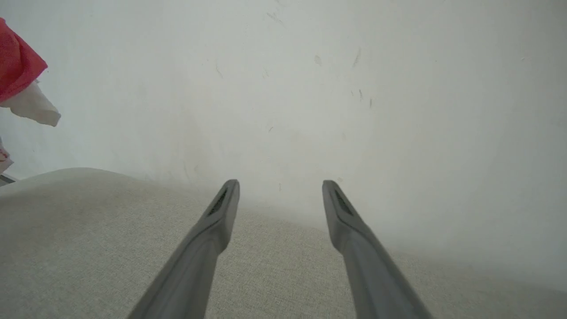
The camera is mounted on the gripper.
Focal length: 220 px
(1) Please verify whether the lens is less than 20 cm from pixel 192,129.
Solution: nope
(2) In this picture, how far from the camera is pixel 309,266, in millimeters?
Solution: 272
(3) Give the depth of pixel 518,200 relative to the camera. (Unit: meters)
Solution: 0.327
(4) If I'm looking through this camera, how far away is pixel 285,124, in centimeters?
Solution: 43.0
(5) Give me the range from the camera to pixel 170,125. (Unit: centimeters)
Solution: 54.5
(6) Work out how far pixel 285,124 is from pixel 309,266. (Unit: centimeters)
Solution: 25.7
